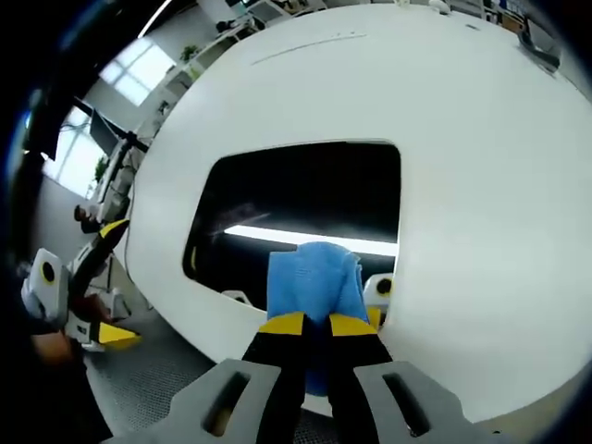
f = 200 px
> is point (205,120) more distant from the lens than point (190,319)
yes
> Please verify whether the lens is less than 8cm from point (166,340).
no
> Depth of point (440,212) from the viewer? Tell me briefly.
Roughly 12.2cm.
